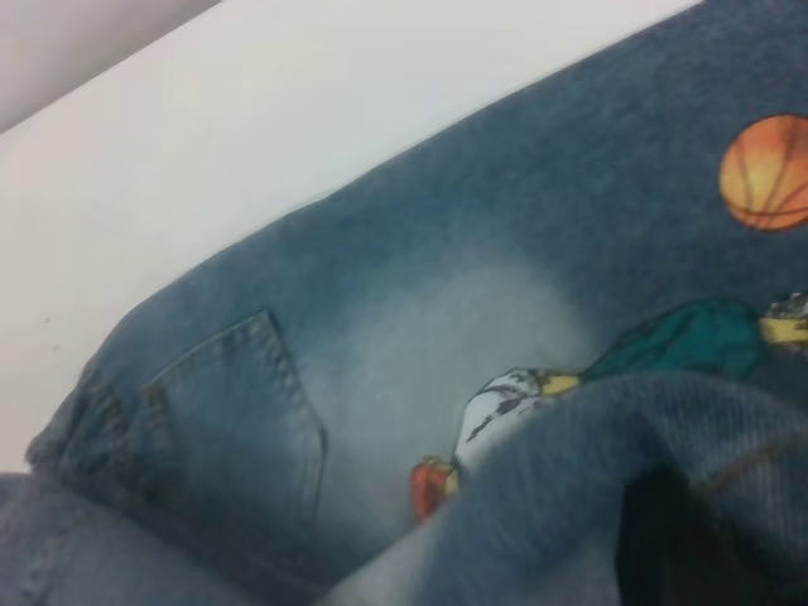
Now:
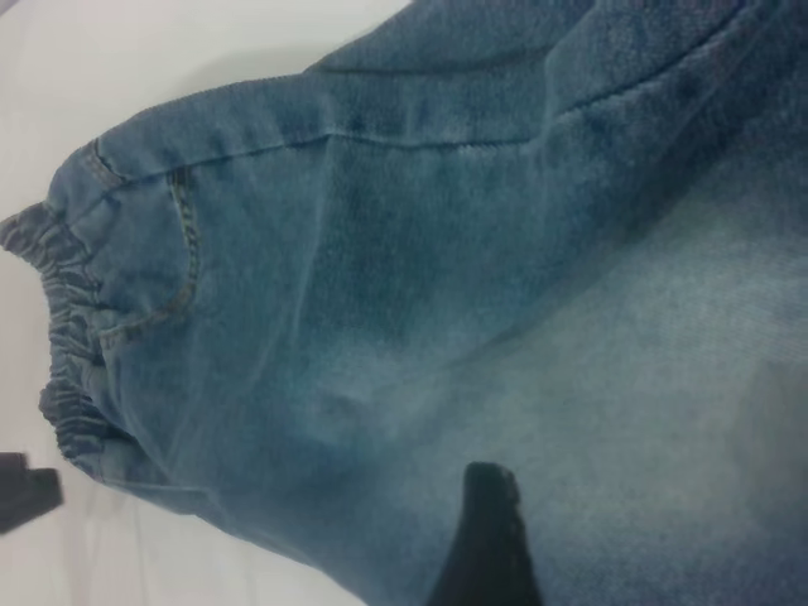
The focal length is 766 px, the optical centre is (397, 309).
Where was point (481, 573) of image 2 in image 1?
on the gripper
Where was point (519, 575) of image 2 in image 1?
on the gripper
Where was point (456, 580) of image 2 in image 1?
on the gripper
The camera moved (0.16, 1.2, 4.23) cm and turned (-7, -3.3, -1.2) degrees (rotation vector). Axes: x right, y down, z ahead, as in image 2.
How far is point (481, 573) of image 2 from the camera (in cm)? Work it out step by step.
Same point in image 1: it moves with the camera, so can't triangulate
Estimated depth: about 9.0 cm
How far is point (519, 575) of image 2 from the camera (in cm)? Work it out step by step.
Same point in image 1: it moves with the camera, so can't triangulate
Estimated depth: about 9.0 cm
